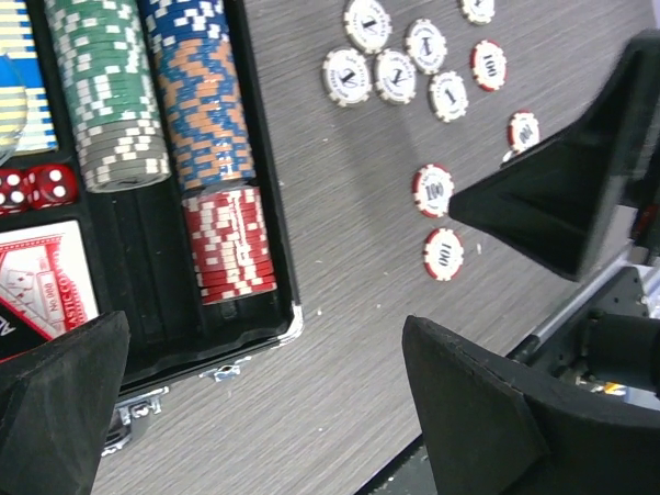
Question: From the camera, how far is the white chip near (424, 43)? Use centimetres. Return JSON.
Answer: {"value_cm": 34.5}

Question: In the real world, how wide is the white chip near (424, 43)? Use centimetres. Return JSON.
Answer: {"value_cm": 3.5}

